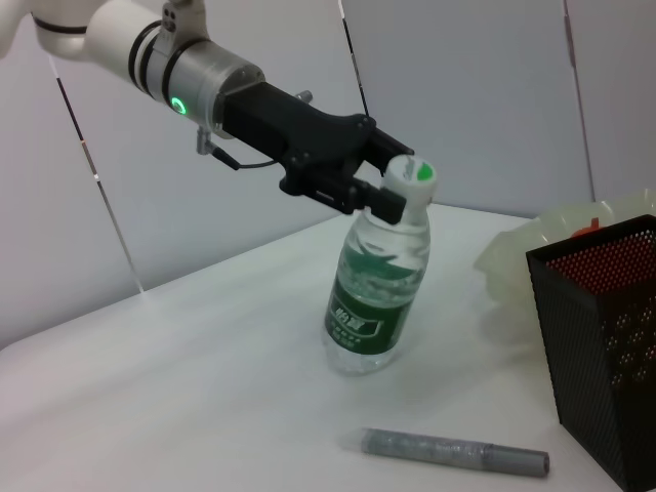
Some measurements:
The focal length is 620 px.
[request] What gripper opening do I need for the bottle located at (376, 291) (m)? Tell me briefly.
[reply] 0.061 meters, roughly.
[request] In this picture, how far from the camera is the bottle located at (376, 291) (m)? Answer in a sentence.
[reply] I'd estimate 0.433 meters.
